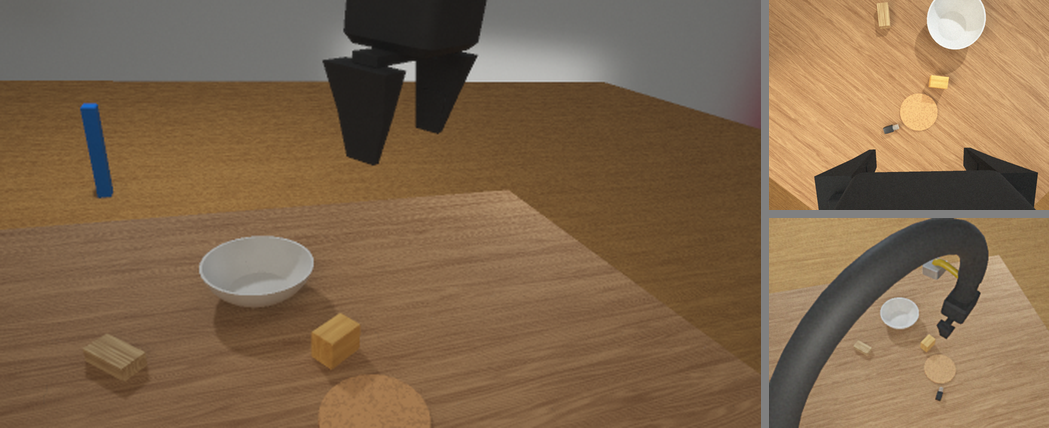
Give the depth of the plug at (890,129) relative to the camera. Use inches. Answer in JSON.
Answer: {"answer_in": 14.9}
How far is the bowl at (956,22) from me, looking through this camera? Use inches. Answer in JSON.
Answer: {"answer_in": 14.1}
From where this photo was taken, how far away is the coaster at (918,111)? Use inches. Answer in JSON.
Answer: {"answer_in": 15.0}
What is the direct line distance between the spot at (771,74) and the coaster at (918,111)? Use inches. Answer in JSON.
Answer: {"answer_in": 15.5}
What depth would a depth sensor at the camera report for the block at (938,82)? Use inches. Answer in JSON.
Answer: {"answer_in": 13.6}
